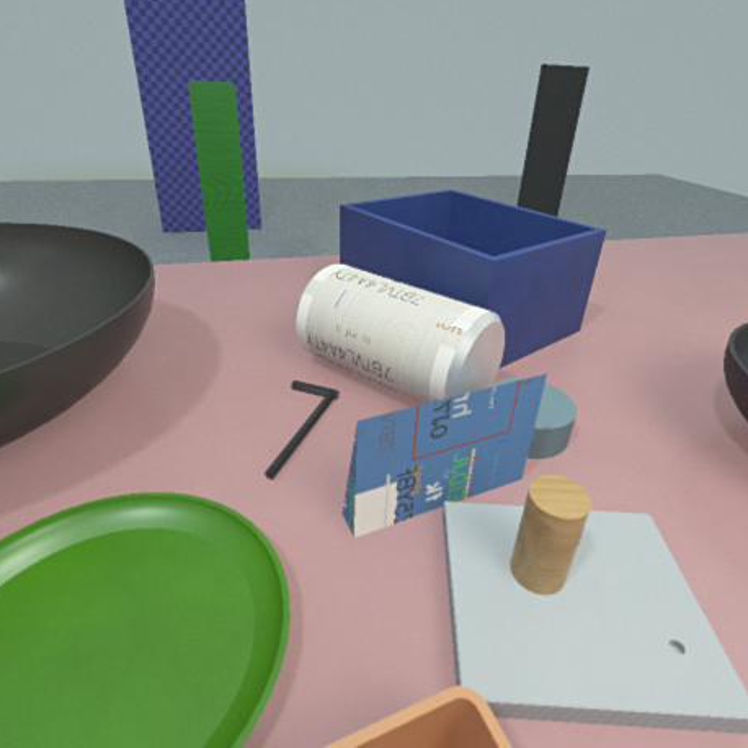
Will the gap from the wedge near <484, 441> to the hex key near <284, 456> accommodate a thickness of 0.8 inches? Yes.
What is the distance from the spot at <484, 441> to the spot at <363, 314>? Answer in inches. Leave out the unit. 4.3
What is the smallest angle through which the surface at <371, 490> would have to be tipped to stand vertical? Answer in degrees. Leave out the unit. 0
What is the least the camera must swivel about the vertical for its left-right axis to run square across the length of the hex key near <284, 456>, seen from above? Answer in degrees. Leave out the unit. 18
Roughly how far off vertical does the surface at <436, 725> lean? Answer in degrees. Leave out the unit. 0
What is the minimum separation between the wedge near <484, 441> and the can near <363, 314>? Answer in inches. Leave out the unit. 1.3
